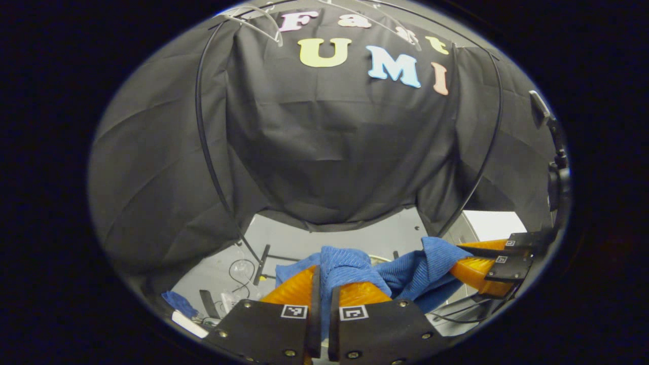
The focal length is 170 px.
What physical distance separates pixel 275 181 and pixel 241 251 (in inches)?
26.99

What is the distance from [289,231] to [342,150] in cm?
76.6

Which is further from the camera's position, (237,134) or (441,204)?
(441,204)

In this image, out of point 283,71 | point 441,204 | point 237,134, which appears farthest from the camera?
point 441,204

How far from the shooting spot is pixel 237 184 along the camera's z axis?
100.5cm

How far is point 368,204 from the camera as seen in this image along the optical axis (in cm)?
115.6

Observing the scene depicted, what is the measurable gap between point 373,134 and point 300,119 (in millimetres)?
405

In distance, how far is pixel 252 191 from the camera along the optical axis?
1110mm

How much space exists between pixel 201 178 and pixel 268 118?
1.889 feet

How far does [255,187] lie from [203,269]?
914 millimetres

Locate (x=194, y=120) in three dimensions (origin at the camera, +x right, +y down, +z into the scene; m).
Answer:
(-0.746, -0.417, 0.637)

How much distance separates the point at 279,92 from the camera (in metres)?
0.728

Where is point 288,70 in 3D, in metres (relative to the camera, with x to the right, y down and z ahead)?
(-0.196, -0.699, 0.659)

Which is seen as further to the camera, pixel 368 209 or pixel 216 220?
pixel 368 209

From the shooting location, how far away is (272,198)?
1160mm

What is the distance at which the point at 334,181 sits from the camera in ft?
3.284

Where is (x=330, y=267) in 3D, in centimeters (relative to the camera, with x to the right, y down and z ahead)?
(0.5, 7.6, 11.4)

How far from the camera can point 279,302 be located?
2.74 inches

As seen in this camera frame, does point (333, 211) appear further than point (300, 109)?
Yes

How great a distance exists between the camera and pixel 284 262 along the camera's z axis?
977 millimetres

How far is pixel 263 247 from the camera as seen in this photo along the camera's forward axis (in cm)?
105.6

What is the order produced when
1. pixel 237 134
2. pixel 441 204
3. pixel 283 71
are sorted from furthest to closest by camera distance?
pixel 441 204, pixel 237 134, pixel 283 71

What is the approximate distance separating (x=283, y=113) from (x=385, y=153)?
2.090 ft
